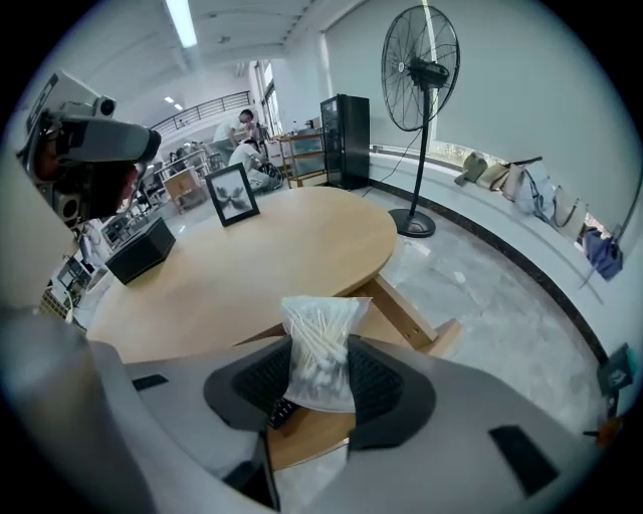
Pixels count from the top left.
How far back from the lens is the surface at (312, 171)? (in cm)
234cm
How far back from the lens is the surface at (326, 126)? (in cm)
140cm
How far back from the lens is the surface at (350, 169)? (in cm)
158cm
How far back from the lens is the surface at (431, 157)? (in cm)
115cm
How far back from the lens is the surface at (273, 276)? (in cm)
23cm
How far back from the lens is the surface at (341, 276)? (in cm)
21cm
